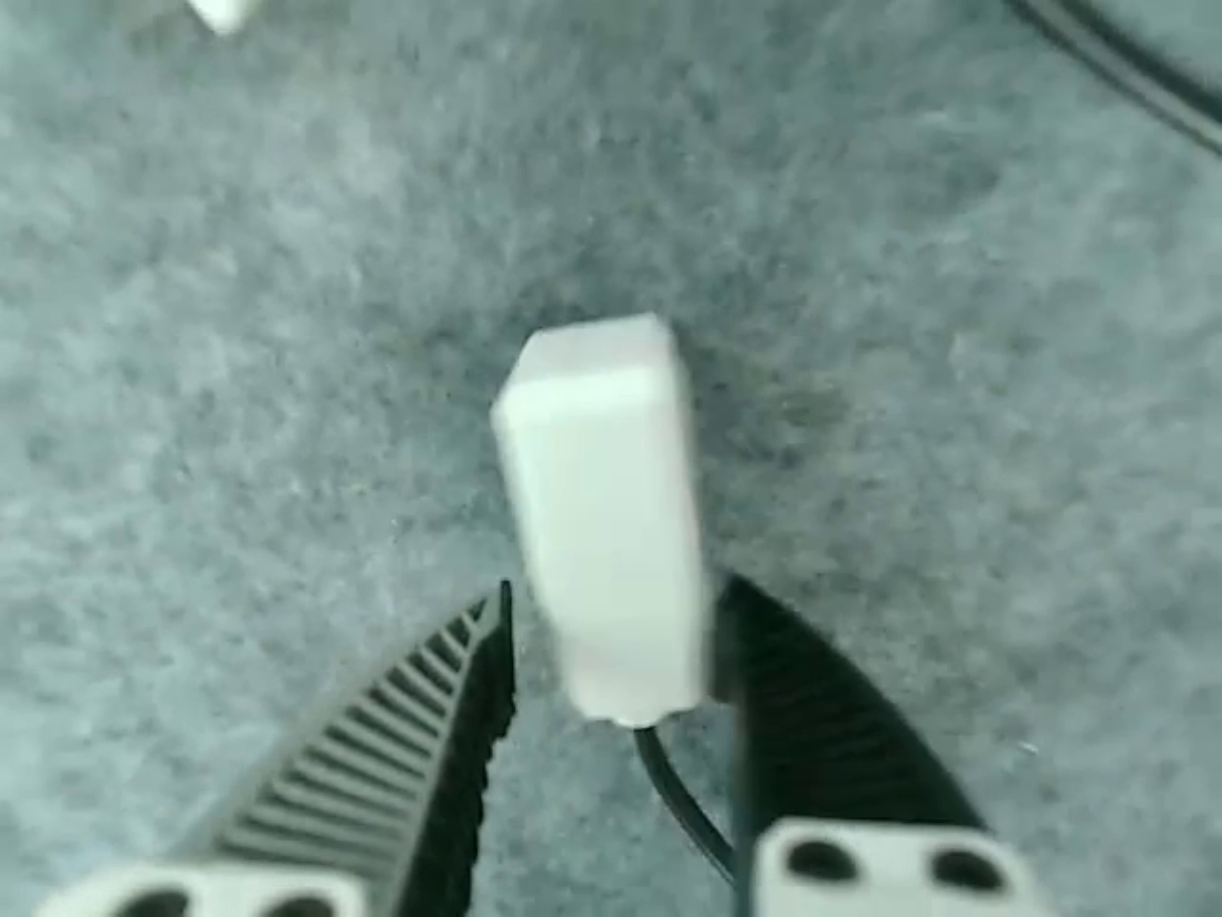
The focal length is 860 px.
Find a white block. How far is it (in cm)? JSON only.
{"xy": [600, 499], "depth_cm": 10.5}
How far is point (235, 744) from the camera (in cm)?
14.6
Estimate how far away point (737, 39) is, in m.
0.114
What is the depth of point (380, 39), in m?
0.112
